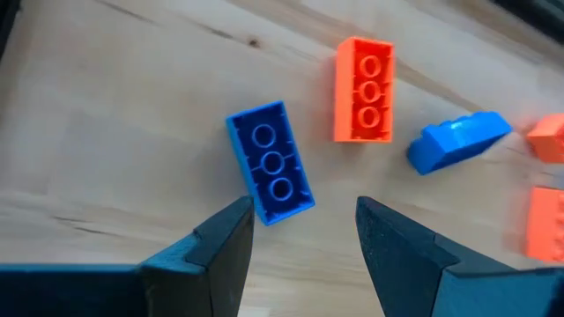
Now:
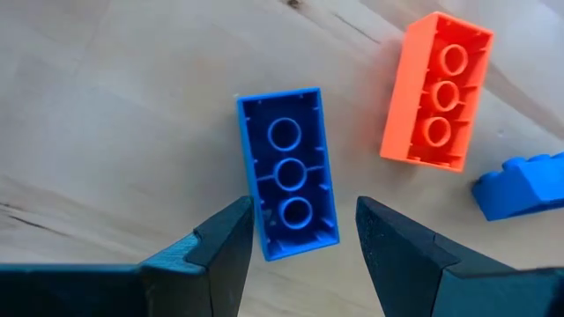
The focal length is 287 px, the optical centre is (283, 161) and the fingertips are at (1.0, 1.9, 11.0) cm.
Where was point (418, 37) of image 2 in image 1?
[344, 54]
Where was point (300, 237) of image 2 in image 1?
[287, 206]
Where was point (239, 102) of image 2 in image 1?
[228, 119]
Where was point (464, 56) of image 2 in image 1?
[378, 63]
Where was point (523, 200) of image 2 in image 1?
[437, 154]
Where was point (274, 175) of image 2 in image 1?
[261, 165]
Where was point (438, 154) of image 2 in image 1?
[373, 132]
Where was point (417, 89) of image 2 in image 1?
[349, 90]
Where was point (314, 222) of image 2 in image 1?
[295, 193]
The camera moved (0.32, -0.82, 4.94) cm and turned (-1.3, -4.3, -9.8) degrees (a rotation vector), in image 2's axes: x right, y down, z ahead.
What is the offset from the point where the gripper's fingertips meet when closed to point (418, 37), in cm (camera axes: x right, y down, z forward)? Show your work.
In image 1: (344, 54)
Lens distortion: small
Without the rotation = (344, 54) rotated by (1.3, 4.3, 9.8) degrees = (386, 58)
Disparity in x = 386 − 418 = -32 px
Pixels from centre = 386 − 283 = 103 px
Depth = (focal length × move right − pixels from centre × move ahead) / disparity = (287 × 0.32 − 103 × 4.94) / (-32) = (91.84 − 508.82) / (-32) = -416.98 / (-32) = 13.0 cm
Right of the camera = (x − centre x) × depth / focal length = (418 − 283) × 13.0 / 287 = 6.1 cm
Down from the camera = (y − centre y) × depth / focal length = (37 − 161) × 13.0 / 287 = -5.6 cm
From the fingertips = (right, down, depth) − fingertips = (6.1, -5.6, 13.0) − (1.0, 1.9, 11.0) = (5.1, -7.5, 2.0) cm
Would closing now pinch that exact spot? no
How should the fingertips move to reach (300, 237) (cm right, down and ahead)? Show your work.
In image 1: (287, 206)
Lens distortion: small
Without the rotation = (287, 206) rotated by (1.3, 4.3, 9.8) degrees = (301, 201)
Disparity in y = 201 − 237 = -36 px
Pixels from centre = 201 − 161 = 40 px
Depth = (focal length × move down − pixels from centre × move ahead) / disparity = (287 × (-0.82) − 40 × 4.94) / (-36) = (-235.34 − 197.6) / (-36) = -432.94 / (-36) = 12.0 cm
Right of the camera = (x − centre x) × depth / focal length = (300 − 283) × 12.0 / 287 = 0.7 cm
Down from the camera = (y − centre y) × depth / focal length = (237 − 161) × 12.0 / 287 = 3.2 cm
From the fingertips = (right, down, depth) − fingertips = (0.7, 3.2, 12.0) − (1.0, 1.9, 11.0) = (-0.3, 1.3, 1.0) cm
Would closing now pinch that exact spot? maybe
